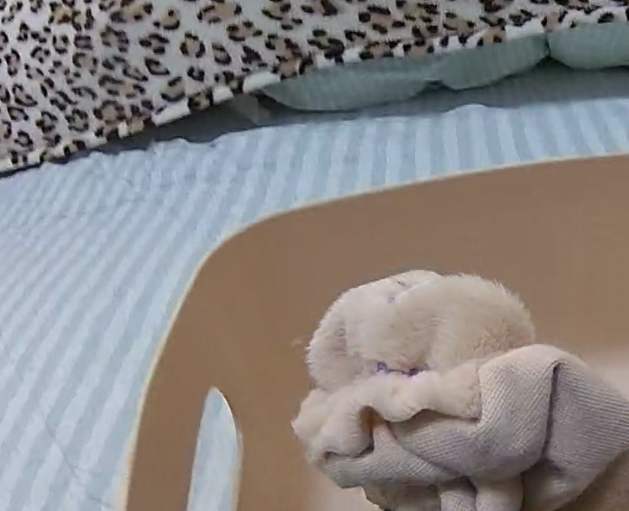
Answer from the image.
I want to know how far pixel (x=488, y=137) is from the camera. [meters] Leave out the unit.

0.543

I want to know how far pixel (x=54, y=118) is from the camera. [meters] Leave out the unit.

0.668

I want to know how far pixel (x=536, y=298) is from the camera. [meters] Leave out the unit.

0.273

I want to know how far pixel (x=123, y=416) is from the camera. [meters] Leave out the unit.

0.335

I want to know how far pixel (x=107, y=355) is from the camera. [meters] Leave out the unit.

0.385

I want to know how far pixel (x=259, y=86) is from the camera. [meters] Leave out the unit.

0.638

